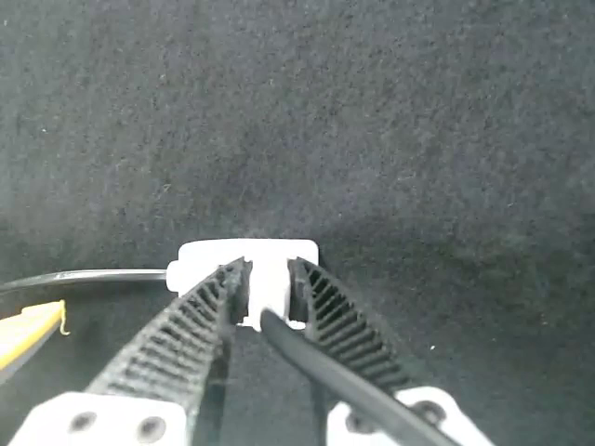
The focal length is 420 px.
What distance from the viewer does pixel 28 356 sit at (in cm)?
15.2

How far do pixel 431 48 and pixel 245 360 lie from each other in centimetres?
13.0

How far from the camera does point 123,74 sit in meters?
0.165

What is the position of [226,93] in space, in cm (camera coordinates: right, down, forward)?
(-3.0, -4.9, 15.7)

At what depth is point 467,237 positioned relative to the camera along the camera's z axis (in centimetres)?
14.2

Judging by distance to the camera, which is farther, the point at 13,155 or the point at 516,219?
the point at 13,155

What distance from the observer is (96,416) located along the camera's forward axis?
0.075 m

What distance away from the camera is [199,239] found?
0.161 meters

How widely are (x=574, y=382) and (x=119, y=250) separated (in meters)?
0.171

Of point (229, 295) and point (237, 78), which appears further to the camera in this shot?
point (237, 78)

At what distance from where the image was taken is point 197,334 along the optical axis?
96mm

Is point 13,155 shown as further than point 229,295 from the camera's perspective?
Yes

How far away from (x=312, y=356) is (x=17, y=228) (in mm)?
156

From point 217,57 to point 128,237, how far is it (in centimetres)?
7.8

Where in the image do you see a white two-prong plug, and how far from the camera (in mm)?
(270, 286), 125 mm

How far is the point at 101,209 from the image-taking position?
16.9 cm

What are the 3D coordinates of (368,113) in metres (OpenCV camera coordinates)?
(0.022, -0.038, 0.147)

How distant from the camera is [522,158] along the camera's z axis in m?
0.138
